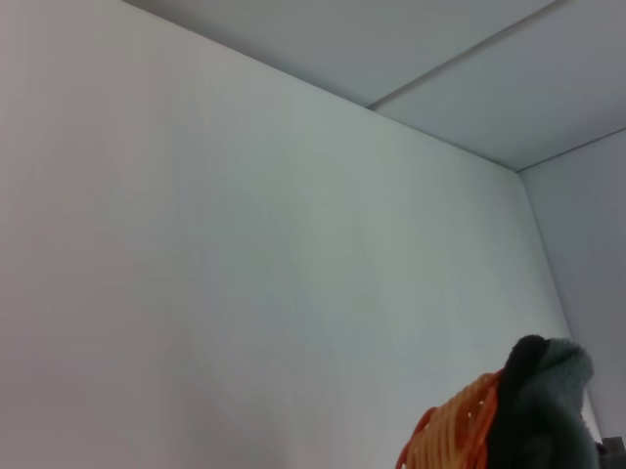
In camera coordinates, the point at (368, 418) has a depth of 17.8 inches.
The point at (467, 354) sits 23.0 inches from the camera.
Looking through the camera, the point at (26, 163) is about 12.7 inches away.
The range from the camera to the point at (271, 193) is 17.4 inches.
Judging by eye, the point at (317, 391) is 16.6 inches from the camera.
Of the point at (233, 331) and the point at (482, 216), the one in front from the camera's view is the point at (233, 331).
The straight-line distance between the point at (26, 163) and the point at (467, 354) is 16.9 inches.
